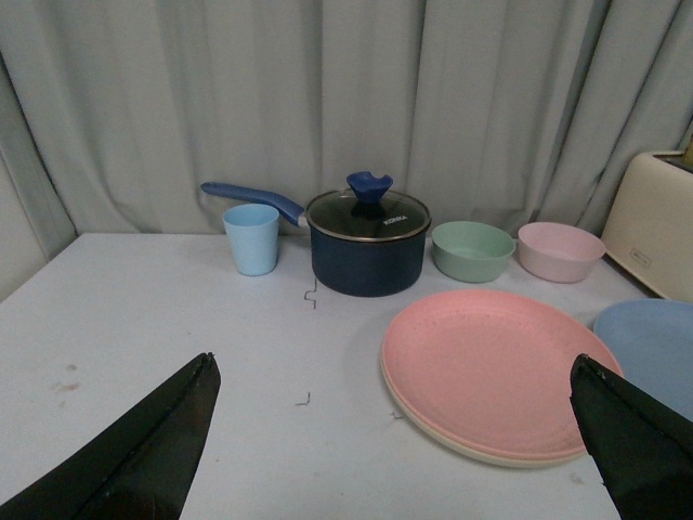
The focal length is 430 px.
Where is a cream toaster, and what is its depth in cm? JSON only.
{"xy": [648, 232], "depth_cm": 59.0}
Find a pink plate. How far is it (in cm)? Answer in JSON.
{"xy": [478, 360], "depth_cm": 45.6}
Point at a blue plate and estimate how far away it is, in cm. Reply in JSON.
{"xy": [648, 333], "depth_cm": 51.5}
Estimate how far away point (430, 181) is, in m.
0.649
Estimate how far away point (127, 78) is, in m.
0.551
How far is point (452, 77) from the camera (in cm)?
55.7
